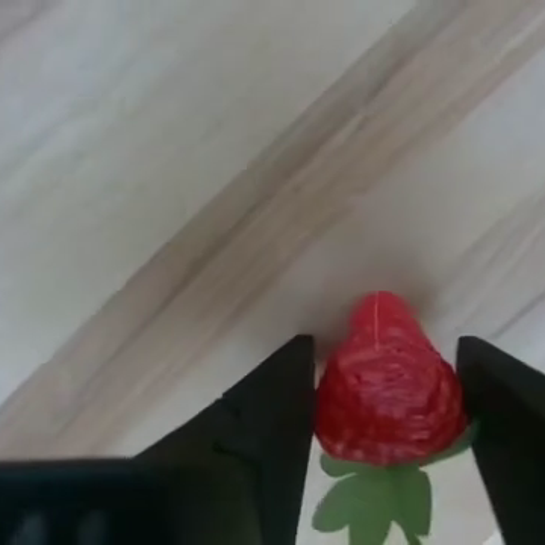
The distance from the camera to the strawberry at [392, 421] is 9 centimetres.
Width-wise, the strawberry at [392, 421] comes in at 3 centimetres.
